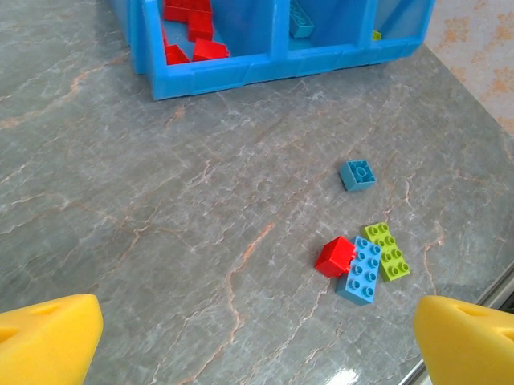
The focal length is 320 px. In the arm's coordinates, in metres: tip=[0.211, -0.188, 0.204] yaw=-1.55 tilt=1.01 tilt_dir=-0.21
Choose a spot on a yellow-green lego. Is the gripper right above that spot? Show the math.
Yellow-green lego: pixel (393, 268)
Going straight down, the gripper lands at: (177, 349)
Error right in the picture ≈ 0.222 m
Error up in the picture ≈ 0.083 m
Picture right, in the arm's axes = (cos(yaw), sin(yaw)) = (cos(-1.55), sin(-1.55)) = (0.021, -1.000)
Picture up, in the arm's axes = (-sin(yaw), cos(yaw)) = (1.000, 0.021)
Move = error right × picture right + error up × picture up = 0.222 × (0.021, -1.000) + 0.083 × (1.000, 0.021) = (0.088, -0.220) m
New position = tip + move = (0.211, -0.188) + (0.088, -0.220) = (0.299, -0.408) m
Length of the move = √(0.088² + (-0.220)²) = 0.237 m
Lined up (within 0.02 m)? 0.237 ≥ 0.02, so no
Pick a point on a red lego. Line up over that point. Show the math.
Red lego: pixel (338, 253)
Going straight down, the gripper lands at: (177, 349)
Error right in the picture ≈ 0.141 m
Error up in the picture ≈ 0.086 m
Picture right, in the arm's axes = (cos(yaw), sin(yaw)) = (cos(-1.55), sin(-1.55)) = (0.021, -1.000)
Picture up, in the arm's axes = (-sin(yaw), cos(yaw)) = (1.000, 0.021)
Move = error right × picture right + error up × picture up = 0.141 × (0.021, -1.000) + 0.086 × (1.000, 0.021) = (0.089, -0.139) m
New position = tip + move = (0.211, -0.188) + (0.089, -0.139) = (0.300, -0.327) m
Length of the move = √(0.089² + (-0.139)²) = 0.165 m
Lined up before moving (within 0.02 m)? 0.165 ≥ 0.02, so no
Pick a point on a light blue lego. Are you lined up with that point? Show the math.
Light blue lego: pixel (356, 286)
Going straight down, the gripper lands at: (177, 349)
Error right in the picture ≈ 0.163 m
Error up in the picture ≈ 0.058 m
Picture right, in the arm's axes = (cos(yaw), sin(yaw)) = (cos(-1.55), sin(-1.55)) = (0.021, -1.000)
Picture up, in the arm's axes = (-sin(yaw), cos(yaw)) = (1.000, 0.021)
Move = error right × picture right + error up × picture up = 0.163 × (0.021, -1.000) + 0.058 × (1.000, 0.021) = (0.061, -0.162) m
New position = tip + move = (0.211, -0.188) + (0.061, -0.162) = (0.272, -0.350) m
Length of the move = √(0.061² + (-0.162)²) = 0.173 m
Lined up (within 0.02 m)? 0.173 ≥ 0.02, so no
